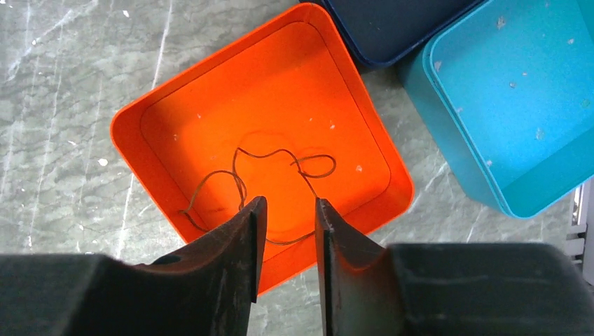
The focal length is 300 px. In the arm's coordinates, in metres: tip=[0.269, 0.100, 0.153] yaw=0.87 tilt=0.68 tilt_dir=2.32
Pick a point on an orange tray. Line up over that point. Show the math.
Orange tray: pixel (273, 96)
Going straight down, the gripper lands at: (283, 157)
Error right in the image ≈ -0.009 m
Error up in the image ≈ 0.057 m
Image right, in the arm's axes = (cos(yaw), sin(yaw)) = (cos(0.87), sin(0.87)) = (0.645, 0.764)
Image up, in the arm's axes = (-sin(yaw), cos(yaw)) = (-0.764, 0.645)
Move = error right * image right + error up * image up = -0.009 * (0.645, 0.764) + 0.057 * (-0.764, 0.645) = (-0.049, 0.030) m
New position = tip + move = (0.269, 0.100) + (-0.049, 0.030) = (0.220, 0.130) m
Distance to move = sqrt((-0.049)^2 + 0.030^2) = 0.057 m
Lined up before moving (within 0.02 m)? 0.057 >= 0.02, so no
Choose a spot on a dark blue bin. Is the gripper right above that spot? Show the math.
Dark blue bin: pixel (384, 26)
Going straight down, the gripper lands at: (283, 157)
Error right in the image ≈ 0.092 m
Error up in the image ≈ 0.118 m
Image right, in the arm's axes = (cos(yaw), sin(yaw)) = (cos(0.87), sin(0.87)) = (0.645, 0.764)
Image up, in the arm's axes = (-sin(yaw), cos(yaw)) = (-0.764, 0.645)
Move = error right * image right + error up * image up = 0.092 * (0.645, 0.764) + 0.118 * (-0.764, 0.645) = (-0.031, 0.146) m
New position = tip + move = (0.269, 0.100) + (-0.031, 0.146) = (0.238, 0.246) m
Distance to move = sqrt((-0.031)^2 + 0.146^2) = 0.149 m
Lined up (within 0.02 m)? 0.149 >= 0.02, so no
